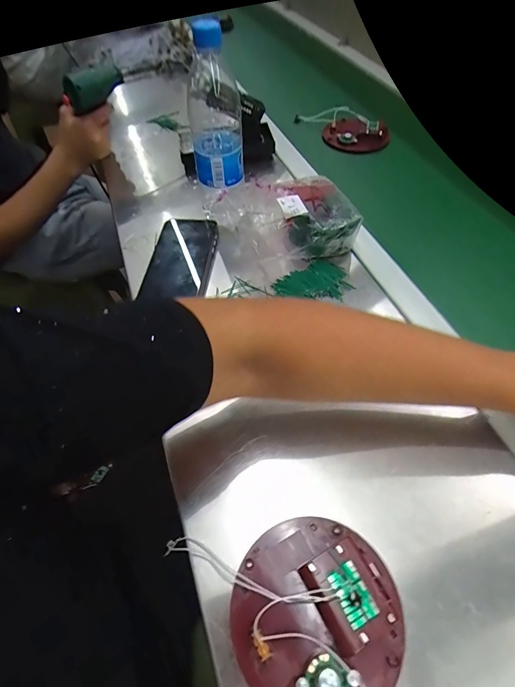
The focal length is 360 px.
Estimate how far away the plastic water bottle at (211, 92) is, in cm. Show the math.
Endpoints: (206, 17), (220, 188)
Real size ≈ 21.4 cm
Size in the image = √((220 − 206)² + (188 − 17)²) = 172 px
Depth = focal length × real size / size in the image = 360 × 21.4 / 172 = 44.8 cm
